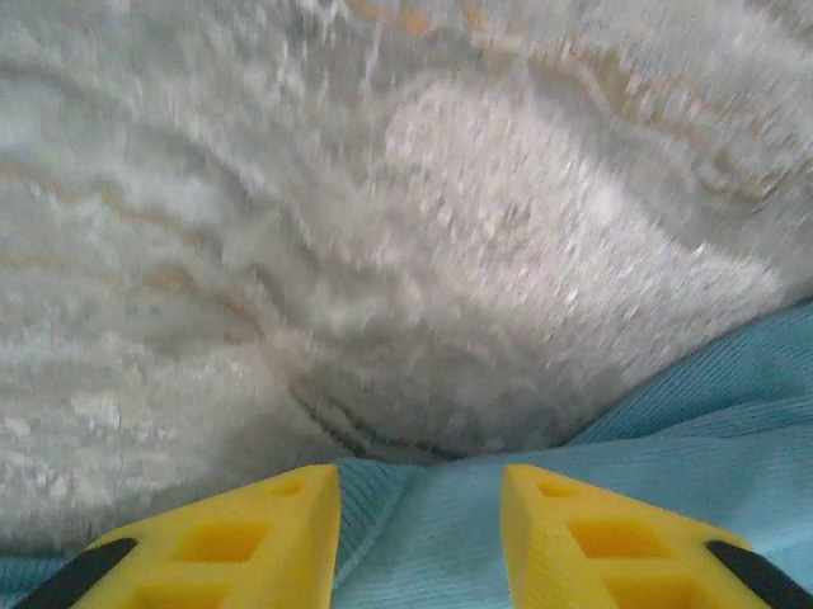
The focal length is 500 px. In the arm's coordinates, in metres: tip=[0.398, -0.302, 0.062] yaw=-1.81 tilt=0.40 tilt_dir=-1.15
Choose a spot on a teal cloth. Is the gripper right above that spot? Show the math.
Teal cloth: pixel (709, 443)
Where the gripper would land: (369, 407)
Offset right in the image ≈ 0.092 m
Offset up in the image ≈ -0.013 m
Image right, in the arm's axes = (cos(yaw), sin(yaw)) = (cos(-1.81), sin(-1.81)) = (-0.237, -0.972)
Image up, in the arm's axes = (-sin(yaw), cos(yaw)) = (0.972, -0.237)
Move = offset right × image right + offset up × image up = 0.092 × (-0.237, -0.972) + (-0.013) × (0.972, -0.237) = (-0.034, -0.086) m
New position = tip + move = (0.398, -0.302) + (-0.034, -0.086) = (0.364, -0.388) m
Length of the move = √((-0.034)² + (-0.086)²) = 0.092 m
Lined up (within 0.02 m)? 0.092 ≥ 0.02, so no
